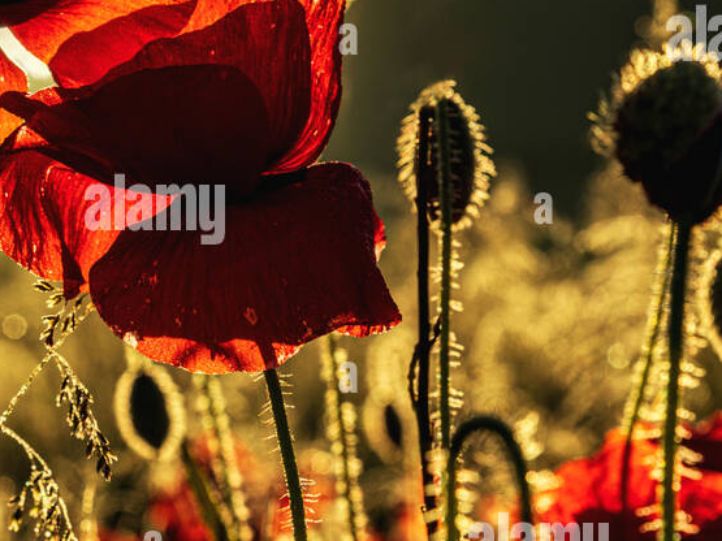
Q1. How far away does the poppy petal seen at x=250, y=278 sit from the point where this was shot?
A1. 29.2 cm

Q2. How long is the poppy petal seen at x=250, y=278, as best you can tell?
A2. 4.3 cm

